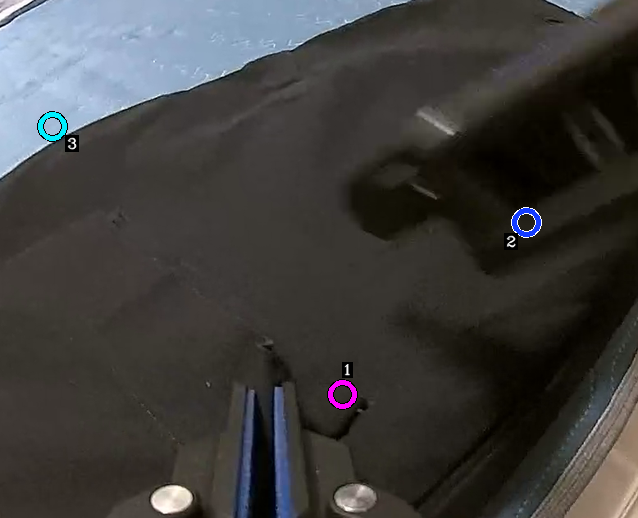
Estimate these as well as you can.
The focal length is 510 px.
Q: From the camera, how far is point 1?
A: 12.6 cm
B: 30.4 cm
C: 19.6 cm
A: A: 12.6 cm
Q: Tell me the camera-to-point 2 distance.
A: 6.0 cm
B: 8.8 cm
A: B: 8.8 cm
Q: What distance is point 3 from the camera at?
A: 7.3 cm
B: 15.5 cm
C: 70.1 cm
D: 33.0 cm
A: D: 33.0 cm
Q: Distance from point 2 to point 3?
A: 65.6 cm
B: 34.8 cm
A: B: 34.8 cm
